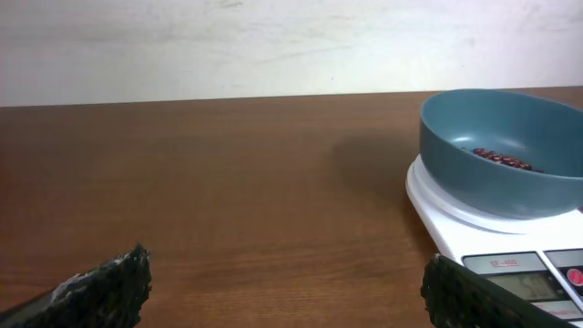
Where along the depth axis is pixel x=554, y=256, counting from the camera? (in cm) 25.0 centimeters
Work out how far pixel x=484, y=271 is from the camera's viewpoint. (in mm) 241 millimeters
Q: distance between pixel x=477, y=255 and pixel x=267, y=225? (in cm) 19.6 centimeters
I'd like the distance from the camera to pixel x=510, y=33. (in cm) 55.6 centimeters
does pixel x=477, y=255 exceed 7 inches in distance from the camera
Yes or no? yes
